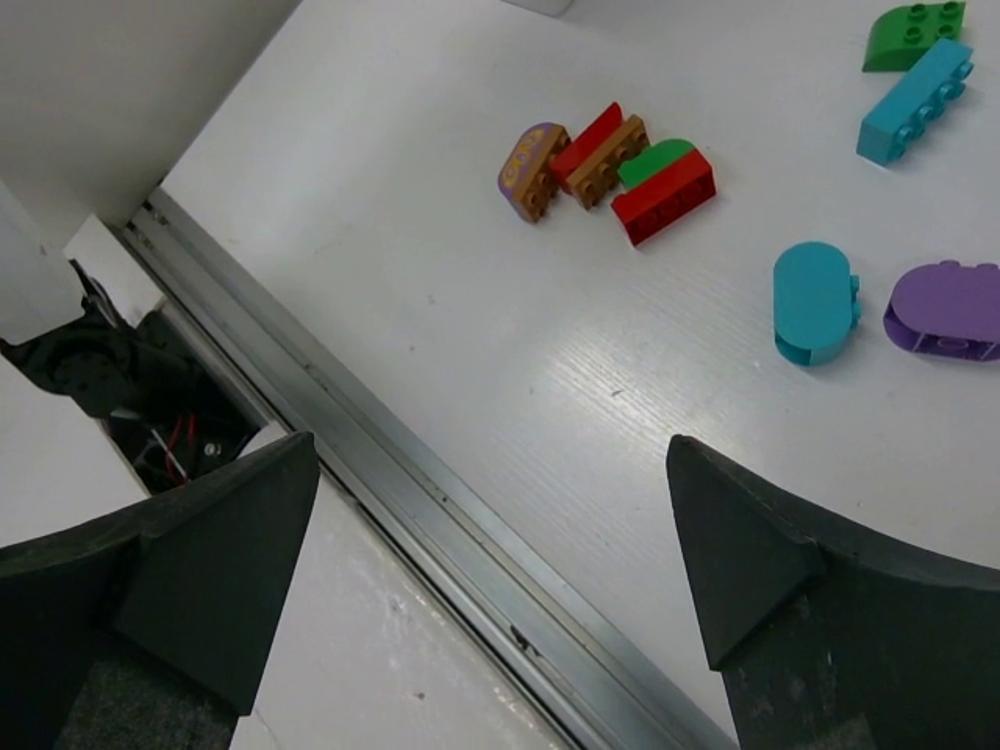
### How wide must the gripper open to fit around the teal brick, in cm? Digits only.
3.0

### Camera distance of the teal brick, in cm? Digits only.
33.9

